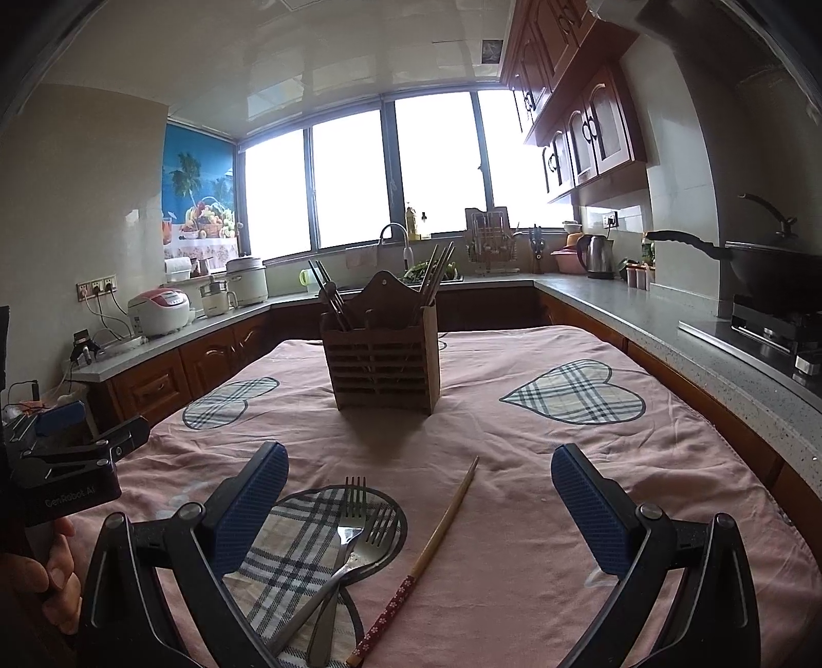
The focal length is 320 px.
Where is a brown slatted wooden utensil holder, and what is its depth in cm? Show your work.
Location: (378, 367)
Edge pixels: (376, 274), (382, 407)
Size in pixels = √((382 − 376)² + (407 − 274)²) = 133 px
Actual size ≈ 19.0 cm
Depth = focal length × actual size ÷ size in pixels = 320 × 19.0 ÷ 133 = 45.7 cm
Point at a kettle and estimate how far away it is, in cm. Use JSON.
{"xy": [595, 249], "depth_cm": 136.3}
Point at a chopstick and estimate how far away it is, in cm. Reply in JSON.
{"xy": [424, 560], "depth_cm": 19.0}
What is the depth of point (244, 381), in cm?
58.4
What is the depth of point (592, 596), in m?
0.129
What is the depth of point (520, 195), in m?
1.993
